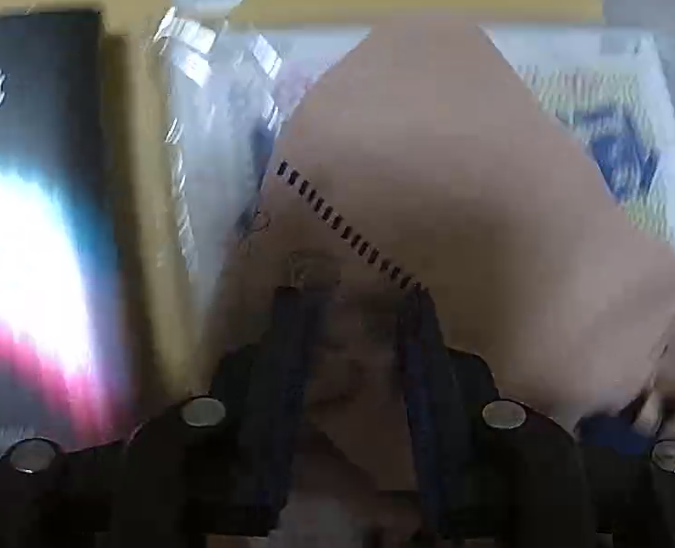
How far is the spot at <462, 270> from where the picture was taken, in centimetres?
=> 13.4 cm from the camera.
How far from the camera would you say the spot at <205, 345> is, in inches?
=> It's roughly 5.0 in from the lens.
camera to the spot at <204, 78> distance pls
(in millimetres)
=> Depth: 126 mm.
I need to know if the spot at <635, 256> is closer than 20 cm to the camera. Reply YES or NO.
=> YES
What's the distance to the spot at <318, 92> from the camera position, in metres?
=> About 0.128 m.
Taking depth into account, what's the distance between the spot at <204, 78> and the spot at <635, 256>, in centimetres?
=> Approximately 12.2 cm.
